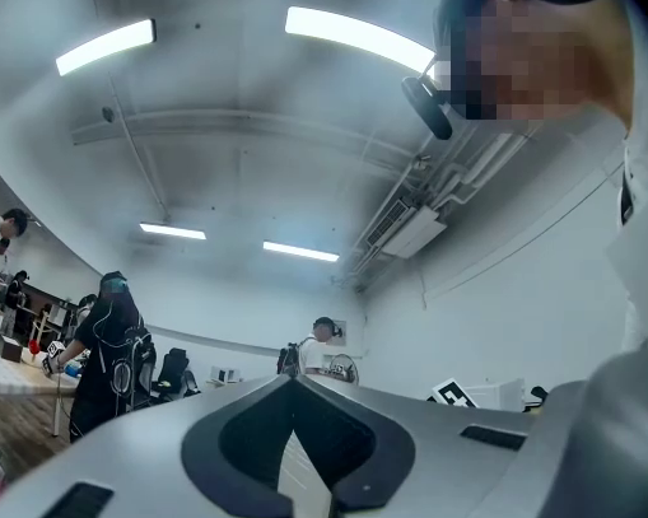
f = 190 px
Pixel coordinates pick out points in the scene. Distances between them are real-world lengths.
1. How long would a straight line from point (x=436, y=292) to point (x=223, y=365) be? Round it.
The segment joining point (x=436, y=292) and point (x=223, y=365) has a length of 4.0 m.
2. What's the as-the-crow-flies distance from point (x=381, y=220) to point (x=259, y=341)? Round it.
The real-world distance between point (x=381, y=220) and point (x=259, y=341) is approximately 3.2 m.
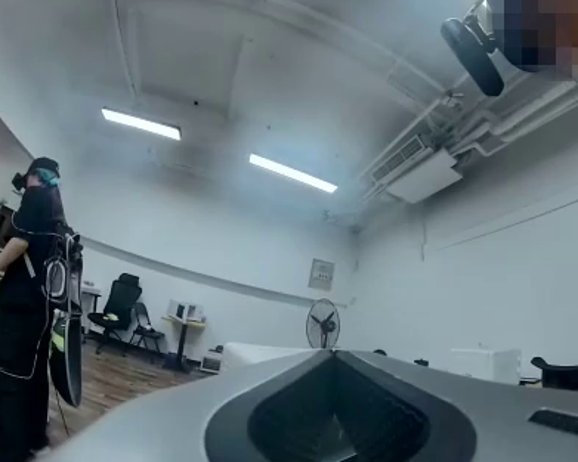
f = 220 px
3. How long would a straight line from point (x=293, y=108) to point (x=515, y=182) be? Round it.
The segment joining point (x=293, y=108) and point (x=515, y=182) has a length of 2.8 m.
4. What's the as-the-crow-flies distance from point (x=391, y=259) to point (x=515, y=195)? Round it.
The real-world distance between point (x=391, y=259) and point (x=515, y=195) is approximately 2.1 m.
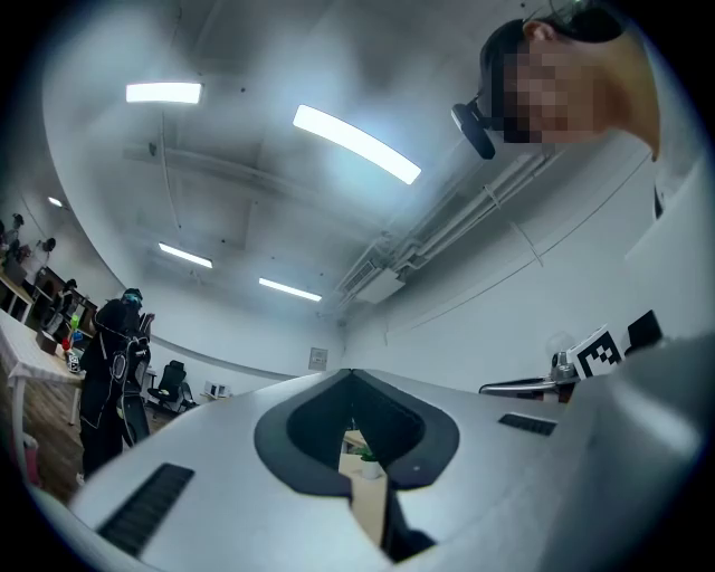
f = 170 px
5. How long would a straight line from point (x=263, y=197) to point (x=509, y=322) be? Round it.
The segment joining point (x=263, y=197) and point (x=509, y=322) has a length of 3.5 m.
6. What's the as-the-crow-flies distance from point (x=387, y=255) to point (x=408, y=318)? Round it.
The real-world distance between point (x=387, y=255) and point (x=408, y=318) is approximately 1.2 m.
